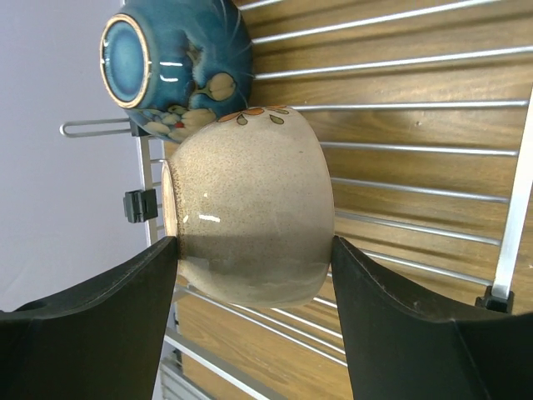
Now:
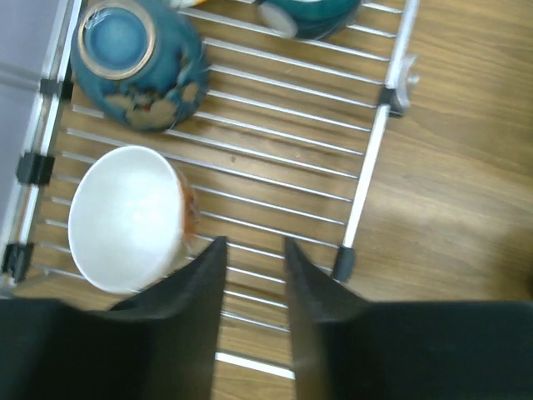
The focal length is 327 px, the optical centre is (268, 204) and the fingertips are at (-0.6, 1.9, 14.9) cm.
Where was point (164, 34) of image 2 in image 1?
[156, 30]
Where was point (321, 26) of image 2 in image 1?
out of view
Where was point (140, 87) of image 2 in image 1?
[159, 107]
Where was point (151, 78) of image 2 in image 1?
[164, 91]
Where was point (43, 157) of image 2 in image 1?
[140, 193]
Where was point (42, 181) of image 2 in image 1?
[149, 215]
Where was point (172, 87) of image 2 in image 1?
[192, 90]
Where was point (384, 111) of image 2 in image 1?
out of view
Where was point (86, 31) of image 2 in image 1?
[105, 67]
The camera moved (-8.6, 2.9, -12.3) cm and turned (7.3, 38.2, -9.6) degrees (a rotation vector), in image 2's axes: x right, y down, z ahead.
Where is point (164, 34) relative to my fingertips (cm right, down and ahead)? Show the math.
Same point in image 1: (156, 30)
Lens distortion: small
With the camera's turn undone = (156, 30) rotated by (-7.3, -38.2, 9.6) degrees = (-141, -54)
Shift in x = -141 - 164 = -305 px
Pixels from centre = -141 - 268 = -409 px
Depth = (focal length * move right - pixels from centre * move ahead) / shift = (327 * (-8.6) - (-409) * (-12.3)) / (-305) = (-2812.2 - 5030.7) / (-305) = -7842.9 / (-305) = 25.7 cm
Right of the camera: about -8.3 cm
Down from the camera: about -13.5 cm
From the fingertips = (right, down, depth) - fingertips = (-8.3, -13.5, 25.7) - (-0.6, 1.9, 14.9) = (-7.7, -15.4, 10.8) cm
Between the fingers? no
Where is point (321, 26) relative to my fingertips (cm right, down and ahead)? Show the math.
Same point in image 1: out of view, so can't triangulate
Estimated depth: about 29.0 cm
Right of the camera: about 4.8 cm
Down from the camera: about -15.9 cm
From the fingertips = (right, down, depth) - fingertips = (4.8, -15.9, 29.0) - (-0.6, 1.9, 14.9) = (5.4, -17.8, 14.1) cm
Between the fingers? no
